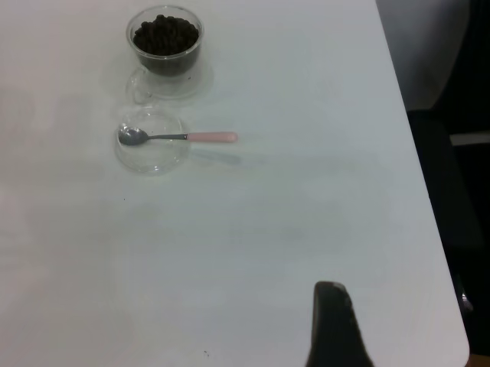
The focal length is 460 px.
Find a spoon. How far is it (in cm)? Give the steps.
Location: (130, 135)
Opposite edges: (118, 135), (235, 141)
Size in the image = √((235 − 118)² + (141 − 135)²) = 117 px
True size ≈ 13.5 cm
Distance = focal length × true size ÷ size in the image = 460 × 13.5 ÷ 117 = 53.1 cm
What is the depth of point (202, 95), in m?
0.577
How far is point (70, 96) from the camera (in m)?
0.564
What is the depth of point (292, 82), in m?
0.594
